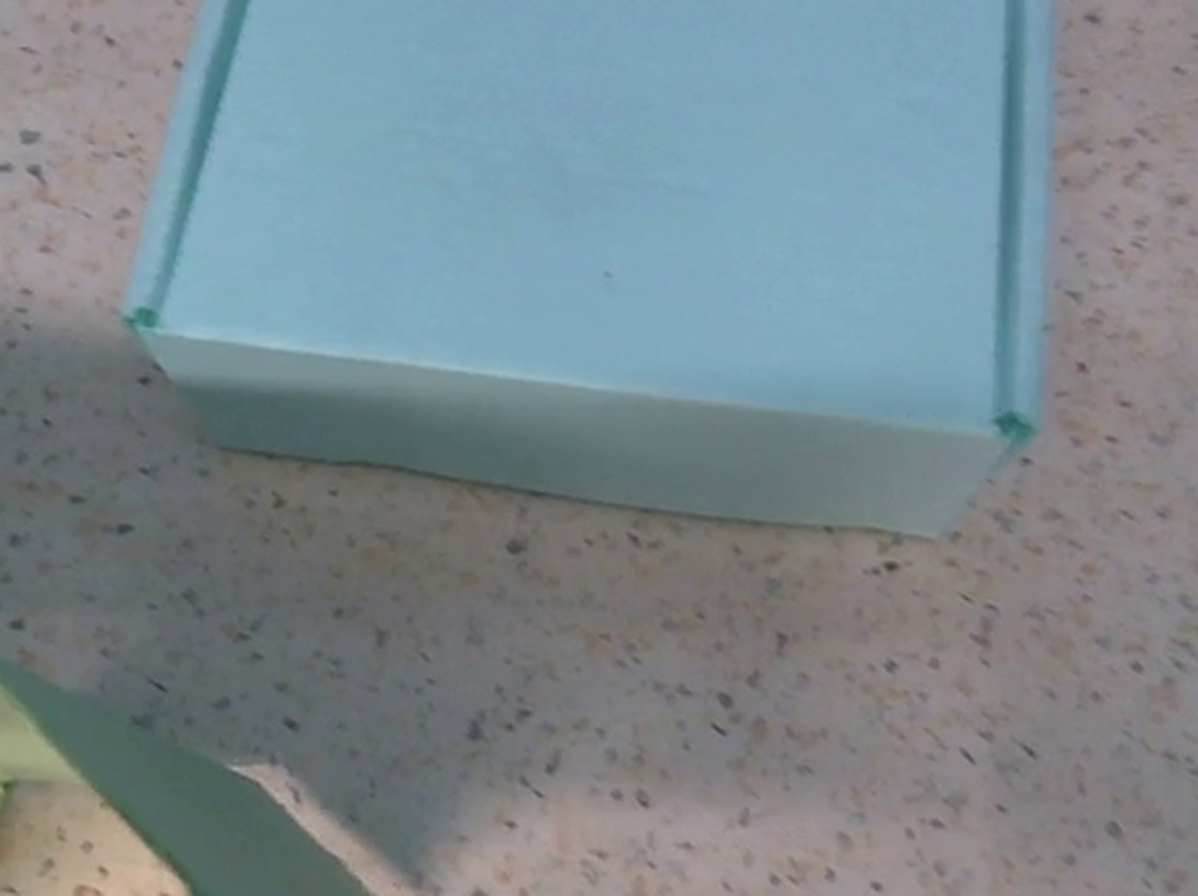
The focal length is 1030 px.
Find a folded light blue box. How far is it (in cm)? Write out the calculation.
Position in the image: (601, 213)
Edge pixels: (146, 212), (1047, 246)
Apparent span = √((1047 − 146)² + (246 − 212)²) = 902 px
True span ≈ 15.5 cm
Depth = focal length × true span / apparent span = 1030 × 15.5 / 902 = 17.7 cm
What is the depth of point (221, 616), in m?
0.20
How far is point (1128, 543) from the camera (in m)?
0.21
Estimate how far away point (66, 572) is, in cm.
19.9
